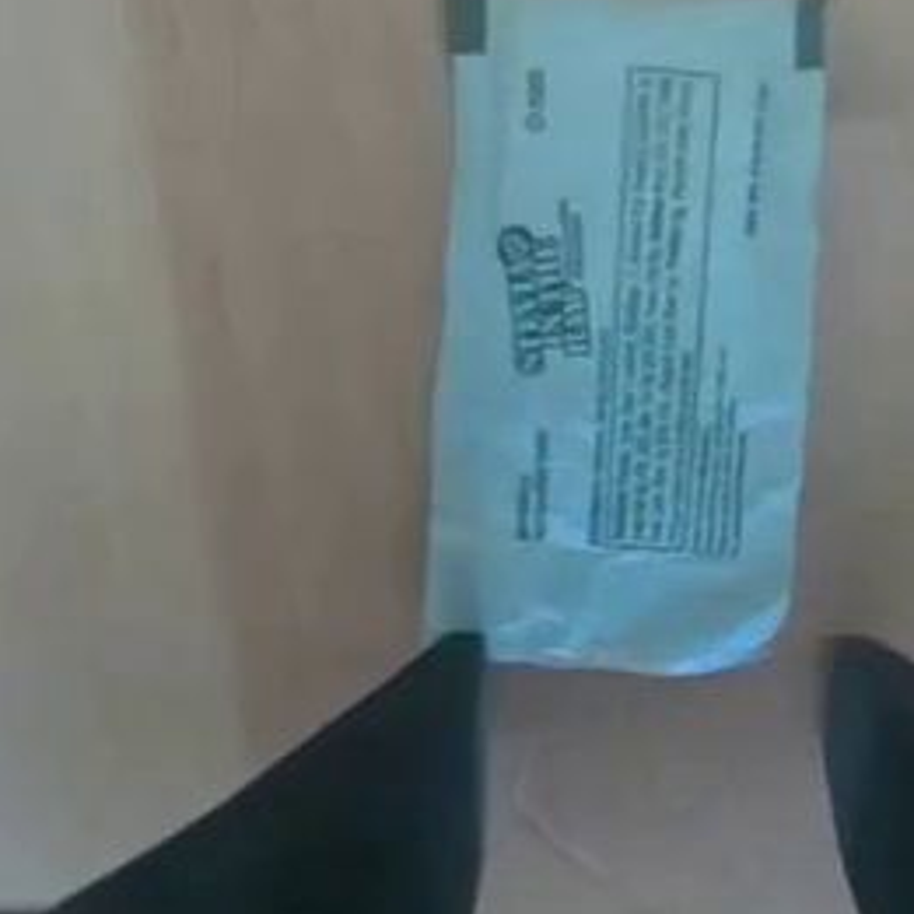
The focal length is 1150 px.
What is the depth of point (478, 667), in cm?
9.7
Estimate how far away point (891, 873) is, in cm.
9.1
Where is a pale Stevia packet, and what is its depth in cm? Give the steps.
Position in the image: (635, 99)
Opposite edges: (448, 319), (811, 337)
Span in the image = sqrt((811 - 448)^2 + (337 - 319)^2) = 363 px
Physical span: about 3.2 cm
Distance from the camera = focal length * physical span / span in the image = 1150 * 3.2 / 363 = 10.1 cm
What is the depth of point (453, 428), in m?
0.102
